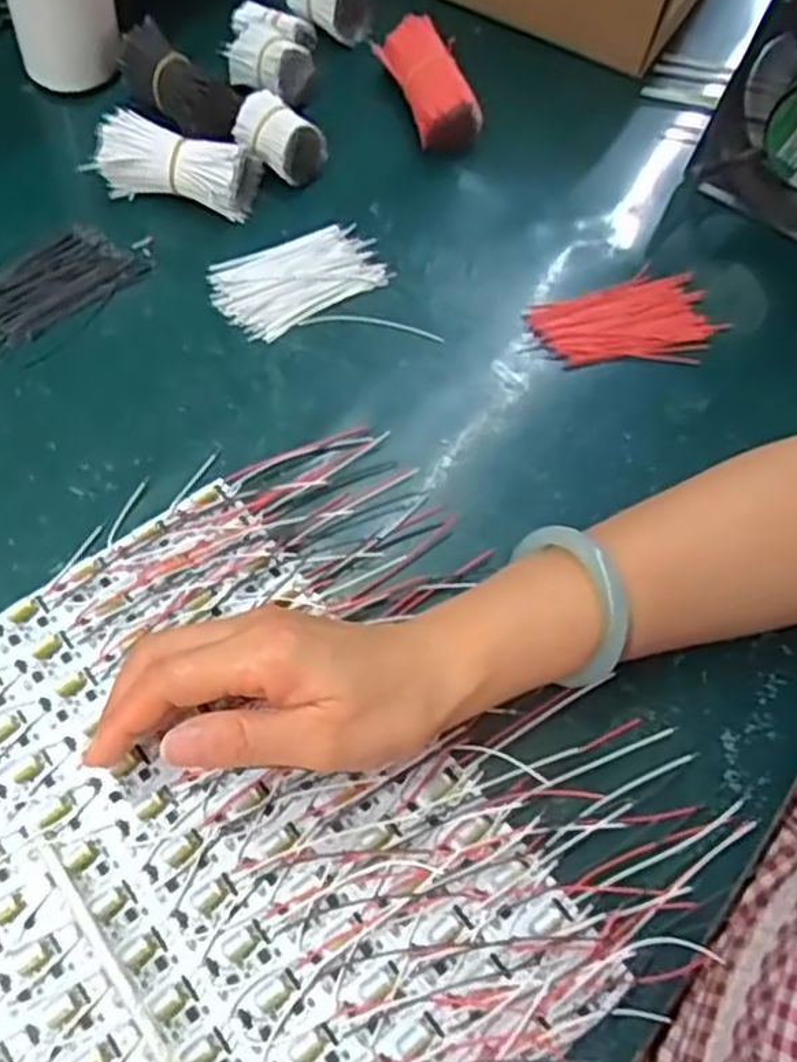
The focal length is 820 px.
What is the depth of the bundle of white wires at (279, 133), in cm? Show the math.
Opposite edges: (240, 107), (322, 172)
Actual size ≈ 6.3 cm
Apparent size = √((322 − 240)² + (172 − 107)²) = 105 px
Depth = focal length × actual size / apparent size = 820 × 6.3 / 105 = 49.2 cm
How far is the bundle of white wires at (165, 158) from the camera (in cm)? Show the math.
Opposite edges: (96, 146), (255, 196)
Actual size ≈ 9.9 cm
Apparent size = √((255 − 96)² + (196 − 146)²) = 167 px
Depth = focal length × actual size / apparent size = 820 × 9.9 / 167 = 48.6 cm
